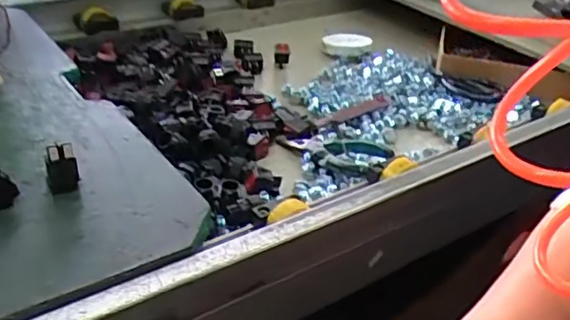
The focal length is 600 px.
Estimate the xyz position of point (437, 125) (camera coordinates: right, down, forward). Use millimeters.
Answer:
(207, -47, 819)

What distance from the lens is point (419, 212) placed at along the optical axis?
588mm

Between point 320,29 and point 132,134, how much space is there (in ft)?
2.151

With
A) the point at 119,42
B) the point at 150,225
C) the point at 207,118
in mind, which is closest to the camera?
the point at 150,225

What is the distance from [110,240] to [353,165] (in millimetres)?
319

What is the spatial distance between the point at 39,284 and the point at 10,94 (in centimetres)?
29.2

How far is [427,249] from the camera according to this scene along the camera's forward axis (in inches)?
24.91

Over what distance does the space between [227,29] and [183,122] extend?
401 millimetres

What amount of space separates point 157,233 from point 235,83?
419 millimetres

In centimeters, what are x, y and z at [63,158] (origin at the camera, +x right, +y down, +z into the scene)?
(-18.0, -0.1, 49.0)

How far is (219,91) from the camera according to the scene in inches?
31.25

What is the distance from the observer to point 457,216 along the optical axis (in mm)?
639

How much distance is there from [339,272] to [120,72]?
0.451 metres

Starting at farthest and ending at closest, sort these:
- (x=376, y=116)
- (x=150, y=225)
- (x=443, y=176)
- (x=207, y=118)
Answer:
(x=376, y=116) → (x=207, y=118) → (x=443, y=176) → (x=150, y=225)

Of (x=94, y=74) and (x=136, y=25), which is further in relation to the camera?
(x=136, y=25)

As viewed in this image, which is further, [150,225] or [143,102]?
[143,102]

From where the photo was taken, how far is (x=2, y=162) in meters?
0.529

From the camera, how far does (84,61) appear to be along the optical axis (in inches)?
30.43

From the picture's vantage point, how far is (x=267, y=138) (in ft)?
2.402

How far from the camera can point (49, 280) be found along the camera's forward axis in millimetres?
406

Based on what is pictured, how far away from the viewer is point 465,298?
3.072ft

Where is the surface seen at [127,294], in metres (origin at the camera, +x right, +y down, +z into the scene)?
(-0.108, 0.092, 0.413)

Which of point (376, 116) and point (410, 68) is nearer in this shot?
point (376, 116)
